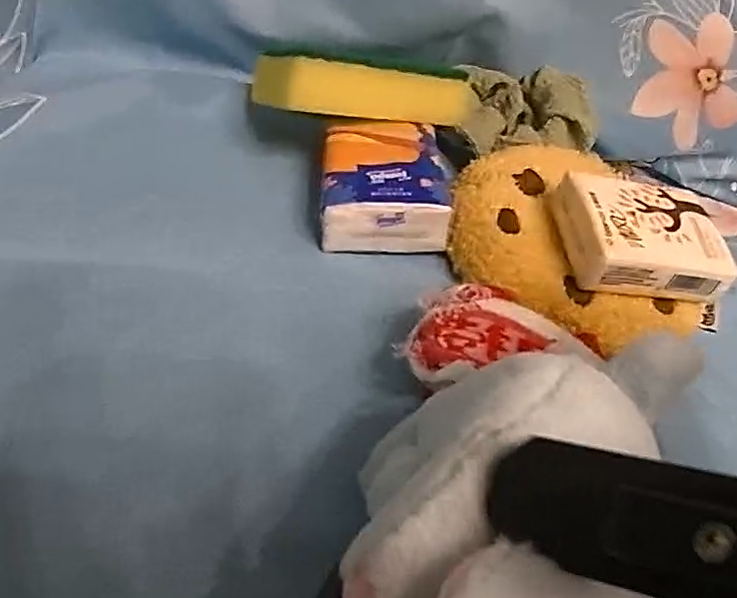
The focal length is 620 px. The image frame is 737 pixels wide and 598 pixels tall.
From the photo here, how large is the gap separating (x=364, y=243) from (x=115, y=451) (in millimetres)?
128

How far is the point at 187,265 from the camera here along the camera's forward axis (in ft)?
0.746

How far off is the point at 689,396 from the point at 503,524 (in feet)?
0.608

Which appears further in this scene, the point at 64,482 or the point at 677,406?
the point at 677,406

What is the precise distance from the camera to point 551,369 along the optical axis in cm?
10.9

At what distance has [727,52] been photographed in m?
0.323

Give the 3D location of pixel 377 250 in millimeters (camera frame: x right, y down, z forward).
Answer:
(3, -20, 253)

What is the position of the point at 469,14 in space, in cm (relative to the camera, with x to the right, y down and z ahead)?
(4.7, -16.3, 31.9)

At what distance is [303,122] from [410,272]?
128 millimetres

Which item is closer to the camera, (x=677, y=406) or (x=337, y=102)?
(x=677, y=406)

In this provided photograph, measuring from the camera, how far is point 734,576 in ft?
0.181

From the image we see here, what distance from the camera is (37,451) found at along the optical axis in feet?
0.523

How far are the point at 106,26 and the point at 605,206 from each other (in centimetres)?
30.5

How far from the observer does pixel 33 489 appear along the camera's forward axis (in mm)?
151

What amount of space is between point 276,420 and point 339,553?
0.154ft

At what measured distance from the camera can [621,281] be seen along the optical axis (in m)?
0.229

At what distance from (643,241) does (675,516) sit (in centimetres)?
18.5

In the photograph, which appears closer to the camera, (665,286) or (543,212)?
(665,286)

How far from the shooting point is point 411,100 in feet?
0.923

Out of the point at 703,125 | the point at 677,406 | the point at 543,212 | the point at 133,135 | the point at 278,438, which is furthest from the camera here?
the point at 703,125

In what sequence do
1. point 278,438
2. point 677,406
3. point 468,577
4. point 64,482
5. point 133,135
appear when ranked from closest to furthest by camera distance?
point 468,577 → point 64,482 → point 278,438 → point 677,406 → point 133,135

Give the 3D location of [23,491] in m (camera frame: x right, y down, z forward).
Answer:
(-0.102, 0.047, 0.149)

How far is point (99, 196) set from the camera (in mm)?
246
